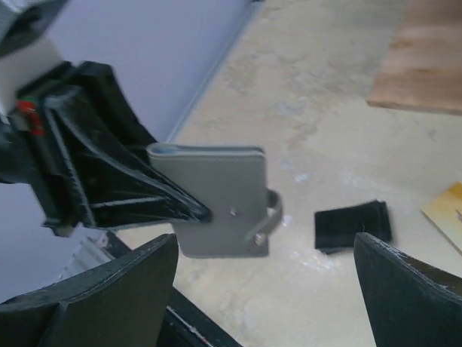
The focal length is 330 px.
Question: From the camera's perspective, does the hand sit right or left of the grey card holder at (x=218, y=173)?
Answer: Right

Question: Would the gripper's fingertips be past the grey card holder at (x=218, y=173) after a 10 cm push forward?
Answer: Yes

